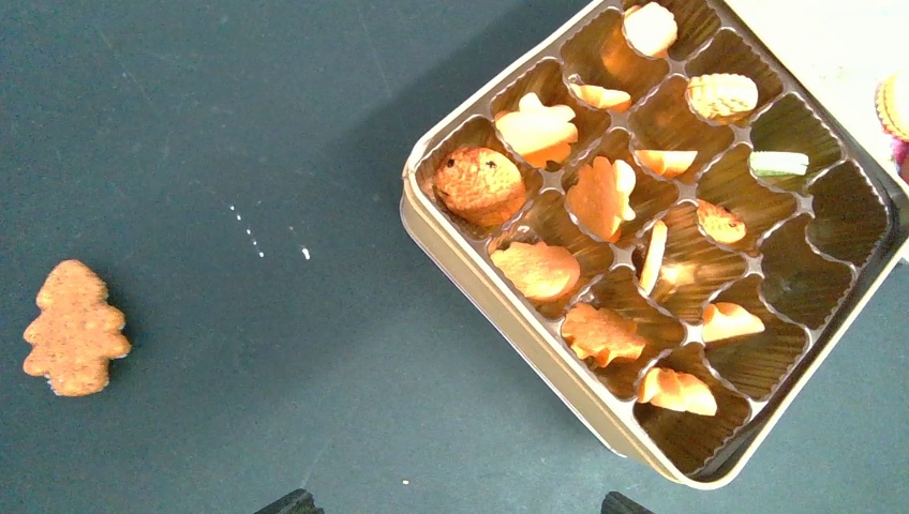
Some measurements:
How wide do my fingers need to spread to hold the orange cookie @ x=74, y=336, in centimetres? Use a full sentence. To grasp the orange cookie @ x=74, y=336, the gripper must open about 3.6cm.
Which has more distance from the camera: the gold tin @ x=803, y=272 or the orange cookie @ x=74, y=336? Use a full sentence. Depth comparison of the orange cookie @ x=74, y=336 and the gold tin @ x=803, y=272: the farther is the gold tin.
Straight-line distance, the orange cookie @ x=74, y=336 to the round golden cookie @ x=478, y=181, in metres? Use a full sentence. The orange cookie @ x=74, y=336 and the round golden cookie @ x=478, y=181 sit about 0.181m from each other.
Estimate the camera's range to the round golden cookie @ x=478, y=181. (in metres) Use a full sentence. From the viewpoint of this photo, the round golden cookie @ x=478, y=181 is 0.206m away.
